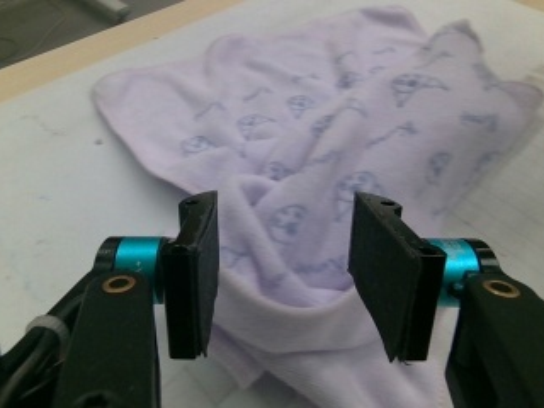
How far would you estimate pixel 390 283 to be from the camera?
0.274 feet

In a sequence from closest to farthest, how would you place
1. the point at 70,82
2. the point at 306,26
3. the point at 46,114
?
the point at 46,114
the point at 70,82
the point at 306,26

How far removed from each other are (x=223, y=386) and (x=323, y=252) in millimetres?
87

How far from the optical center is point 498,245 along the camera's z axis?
9.89 inches

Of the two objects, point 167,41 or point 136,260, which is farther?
point 167,41

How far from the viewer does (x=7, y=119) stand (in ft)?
0.911

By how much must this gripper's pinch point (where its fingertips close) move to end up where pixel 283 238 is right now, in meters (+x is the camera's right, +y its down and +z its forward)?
(0.003, 0.011, 0.088)

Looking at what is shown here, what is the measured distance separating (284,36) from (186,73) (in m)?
0.119

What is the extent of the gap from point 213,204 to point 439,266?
5.4 cm

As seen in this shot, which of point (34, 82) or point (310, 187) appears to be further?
point (34, 82)

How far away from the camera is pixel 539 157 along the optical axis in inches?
12.09

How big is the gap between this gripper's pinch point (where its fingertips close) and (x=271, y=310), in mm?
57

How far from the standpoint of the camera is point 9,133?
0.270 m

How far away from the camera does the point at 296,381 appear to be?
172 mm

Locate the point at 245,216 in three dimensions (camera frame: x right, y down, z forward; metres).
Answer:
(-0.014, 0.007, 0.196)

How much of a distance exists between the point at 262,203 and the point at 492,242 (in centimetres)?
15.9

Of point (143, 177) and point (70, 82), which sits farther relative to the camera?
point (70, 82)

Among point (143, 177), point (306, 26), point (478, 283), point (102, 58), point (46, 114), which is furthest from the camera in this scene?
point (306, 26)

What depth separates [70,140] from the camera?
27.0 cm

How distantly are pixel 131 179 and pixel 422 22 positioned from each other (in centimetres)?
37.3

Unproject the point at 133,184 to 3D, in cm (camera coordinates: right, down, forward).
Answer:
(-9.7, -1.4, 25.1)

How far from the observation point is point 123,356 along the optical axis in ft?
0.168

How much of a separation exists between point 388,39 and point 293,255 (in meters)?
0.303

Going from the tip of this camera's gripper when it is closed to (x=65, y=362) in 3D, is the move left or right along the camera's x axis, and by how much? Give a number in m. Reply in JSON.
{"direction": "left", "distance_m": 0.031}

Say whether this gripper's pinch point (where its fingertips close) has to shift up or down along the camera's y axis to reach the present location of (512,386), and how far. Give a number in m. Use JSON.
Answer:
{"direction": "down", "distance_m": 0.018}

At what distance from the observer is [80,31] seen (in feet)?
4.807

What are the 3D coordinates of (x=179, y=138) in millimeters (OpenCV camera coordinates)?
(-72, -50, 280)
